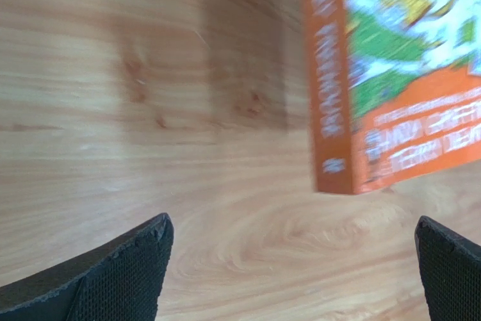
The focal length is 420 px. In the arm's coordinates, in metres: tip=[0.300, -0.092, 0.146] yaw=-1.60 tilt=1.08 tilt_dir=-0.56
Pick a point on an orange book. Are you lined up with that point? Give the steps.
Orange book: at (415, 1)
Where the gripper would land, going straight down: (136, 201)
Error right in the picture ≈ 0.082 m
Error up in the picture ≈ 0.103 m
Picture right, in the arm's axes = (cos(yaw), sin(yaw)) = (cos(-1.60), sin(-1.60)) = (-0.029, -1.000)
Picture up, in the arm's axes = (-sin(yaw), cos(yaw)) = (1.000, -0.029)
Move = error right × picture right + error up × picture up = 0.082 × (-0.029, -1.000) + 0.103 × (1.000, -0.029) = (0.101, -0.085) m
Goal = tip + move = (0.300, -0.092) + (0.101, -0.085) = (0.401, -0.177) m
Length of the move = √(0.101² + (-0.085)²) = 0.132 m
Lined up (within 0.02 m)? 0.132 ≥ 0.02, so no
